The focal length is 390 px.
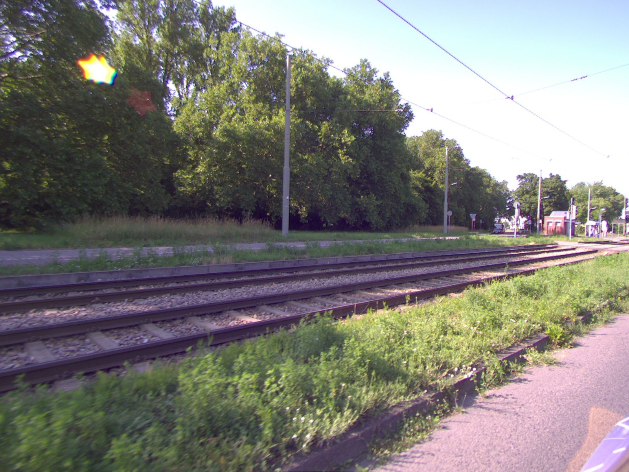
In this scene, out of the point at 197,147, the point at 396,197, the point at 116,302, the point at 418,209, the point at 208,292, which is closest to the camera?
the point at 116,302

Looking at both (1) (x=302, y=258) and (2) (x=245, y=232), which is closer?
(1) (x=302, y=258)

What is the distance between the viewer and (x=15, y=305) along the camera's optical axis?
5.62 meters

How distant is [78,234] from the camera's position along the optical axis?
1557 cm

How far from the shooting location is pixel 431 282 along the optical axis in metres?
10.1

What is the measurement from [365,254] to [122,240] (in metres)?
9.25

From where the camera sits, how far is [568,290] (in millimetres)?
7045

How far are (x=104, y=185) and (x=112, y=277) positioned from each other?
19.9 metres

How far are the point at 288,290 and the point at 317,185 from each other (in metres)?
30.1

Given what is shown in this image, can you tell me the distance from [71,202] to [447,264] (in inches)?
783

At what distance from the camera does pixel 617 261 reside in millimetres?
13131

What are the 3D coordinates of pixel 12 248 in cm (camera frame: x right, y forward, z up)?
(-898, 1167, -36)

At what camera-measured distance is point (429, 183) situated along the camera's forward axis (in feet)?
259

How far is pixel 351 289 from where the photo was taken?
8435 mm

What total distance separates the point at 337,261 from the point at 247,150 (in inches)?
960

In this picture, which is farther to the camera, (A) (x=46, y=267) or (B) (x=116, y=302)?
(A) (x=46, y=267)

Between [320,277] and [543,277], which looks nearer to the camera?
[543,277]

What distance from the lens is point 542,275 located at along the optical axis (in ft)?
29.0

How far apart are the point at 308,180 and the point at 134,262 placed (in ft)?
93.8

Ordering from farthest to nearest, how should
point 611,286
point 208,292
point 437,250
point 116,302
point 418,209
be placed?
1. point 418,209
2. point 437,250
3. point 611,286
4. point 208,292
5. point 116,302

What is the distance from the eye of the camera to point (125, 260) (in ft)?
31.3

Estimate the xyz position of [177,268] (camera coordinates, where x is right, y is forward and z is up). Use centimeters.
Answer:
(-339, 967, -78)

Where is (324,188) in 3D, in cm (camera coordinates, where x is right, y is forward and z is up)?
(102, 3861, 455)
